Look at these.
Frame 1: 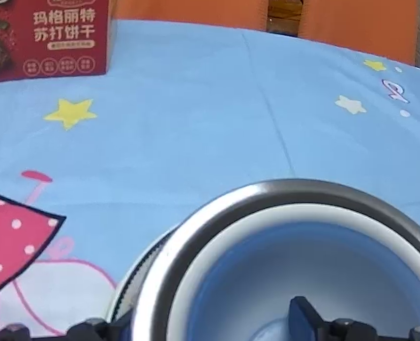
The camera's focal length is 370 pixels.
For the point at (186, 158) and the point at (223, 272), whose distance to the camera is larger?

the point at (186, 158)

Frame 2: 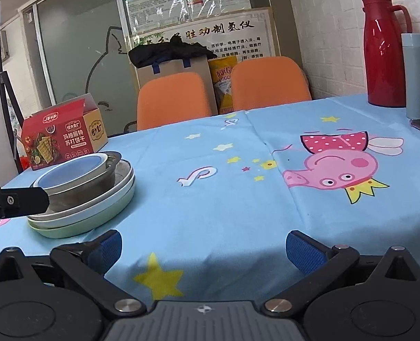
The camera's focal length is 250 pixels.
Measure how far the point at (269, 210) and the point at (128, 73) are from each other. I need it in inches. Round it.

approx. 64 inches

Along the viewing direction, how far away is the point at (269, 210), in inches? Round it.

approx. 10 inches

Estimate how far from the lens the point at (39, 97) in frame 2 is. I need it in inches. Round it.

approx. 66 inches

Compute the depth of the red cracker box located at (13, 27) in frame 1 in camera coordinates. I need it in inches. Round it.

approx. 12 inches

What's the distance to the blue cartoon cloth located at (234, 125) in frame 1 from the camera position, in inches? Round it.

approx. 13 inches

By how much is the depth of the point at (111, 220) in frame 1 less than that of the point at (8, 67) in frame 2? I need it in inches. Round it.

53 inches

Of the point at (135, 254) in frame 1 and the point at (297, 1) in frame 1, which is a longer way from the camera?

the point at (297, 1) in frame 1

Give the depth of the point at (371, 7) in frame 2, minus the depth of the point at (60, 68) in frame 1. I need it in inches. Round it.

4 inches

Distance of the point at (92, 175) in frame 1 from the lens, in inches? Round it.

approx. 10 inches

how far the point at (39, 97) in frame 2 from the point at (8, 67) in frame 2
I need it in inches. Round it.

approx. 19 inches

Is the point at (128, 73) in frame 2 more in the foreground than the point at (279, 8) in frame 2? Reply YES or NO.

NO

